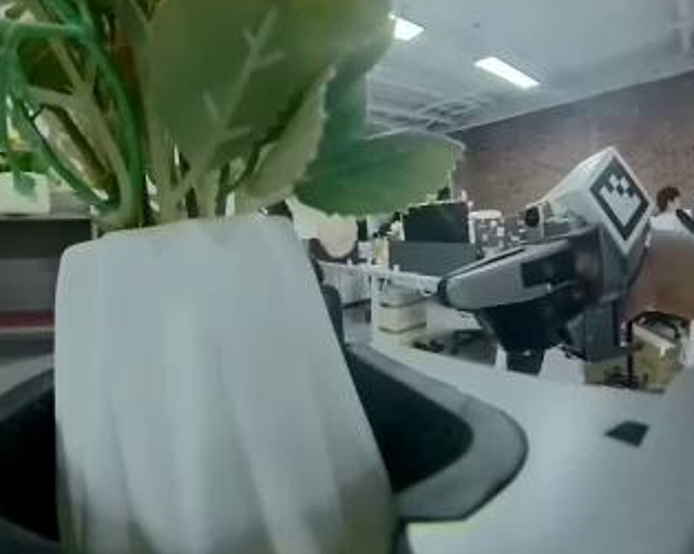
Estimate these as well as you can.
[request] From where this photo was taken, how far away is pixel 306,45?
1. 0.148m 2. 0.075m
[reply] 2. 0.075m
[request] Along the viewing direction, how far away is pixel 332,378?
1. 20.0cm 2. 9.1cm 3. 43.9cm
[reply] 2. 9.1cm
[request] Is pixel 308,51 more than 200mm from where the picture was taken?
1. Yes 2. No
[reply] 2. No
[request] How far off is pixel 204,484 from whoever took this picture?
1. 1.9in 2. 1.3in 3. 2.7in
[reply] 3. 2.7in
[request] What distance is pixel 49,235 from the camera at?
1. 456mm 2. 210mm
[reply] 1. 456mm
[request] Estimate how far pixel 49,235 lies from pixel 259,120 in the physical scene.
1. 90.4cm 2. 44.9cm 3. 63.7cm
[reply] 3. 63.7cm
